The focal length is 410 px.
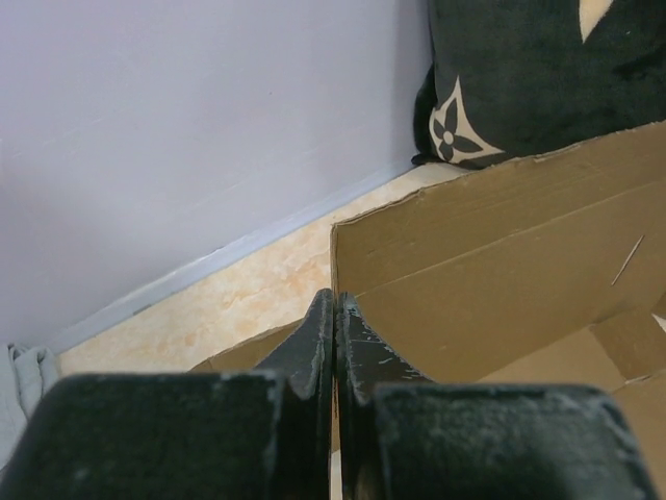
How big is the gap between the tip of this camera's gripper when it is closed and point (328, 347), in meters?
0.053

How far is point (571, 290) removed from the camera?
10.76 inches

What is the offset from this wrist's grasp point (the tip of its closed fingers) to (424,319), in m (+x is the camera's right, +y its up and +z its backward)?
(0.049, -0.020, -0.086)

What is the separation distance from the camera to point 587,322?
0.315 meters

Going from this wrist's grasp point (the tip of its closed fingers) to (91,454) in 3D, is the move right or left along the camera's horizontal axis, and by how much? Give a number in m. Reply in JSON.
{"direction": "left", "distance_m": 0.019}

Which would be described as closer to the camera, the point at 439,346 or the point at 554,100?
the point at 439,346

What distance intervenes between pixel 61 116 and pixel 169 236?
193 mm

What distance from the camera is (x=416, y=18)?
547 mm

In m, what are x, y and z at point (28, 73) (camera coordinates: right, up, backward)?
(-0.296, 0.169, -0.384)

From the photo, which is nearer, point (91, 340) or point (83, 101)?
point (83, 101)

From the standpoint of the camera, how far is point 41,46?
1.240ft

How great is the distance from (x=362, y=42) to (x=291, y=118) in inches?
5.32

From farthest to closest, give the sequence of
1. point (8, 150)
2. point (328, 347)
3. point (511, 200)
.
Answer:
point (8, 150)
point (511, 200)
point (328, 347)

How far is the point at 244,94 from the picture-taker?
1.628 feet

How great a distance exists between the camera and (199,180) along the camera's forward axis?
53.3 centimetres

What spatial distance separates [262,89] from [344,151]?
16.2 cm

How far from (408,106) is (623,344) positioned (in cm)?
43.7

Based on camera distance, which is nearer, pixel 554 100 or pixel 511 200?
pixel 511 200

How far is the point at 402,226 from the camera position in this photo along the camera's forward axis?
188 mm

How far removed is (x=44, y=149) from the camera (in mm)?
427

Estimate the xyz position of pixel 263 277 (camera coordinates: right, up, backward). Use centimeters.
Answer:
(-10.2, -3.7, -55.5)

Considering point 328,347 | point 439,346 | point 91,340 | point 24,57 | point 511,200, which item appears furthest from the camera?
point 91,340

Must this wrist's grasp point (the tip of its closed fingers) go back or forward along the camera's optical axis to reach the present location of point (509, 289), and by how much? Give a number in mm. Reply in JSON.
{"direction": "forward", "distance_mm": 97}

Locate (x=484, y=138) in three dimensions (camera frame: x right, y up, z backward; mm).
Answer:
(190, 146, -526)

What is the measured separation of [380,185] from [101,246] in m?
0.402

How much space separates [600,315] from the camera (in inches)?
12.42
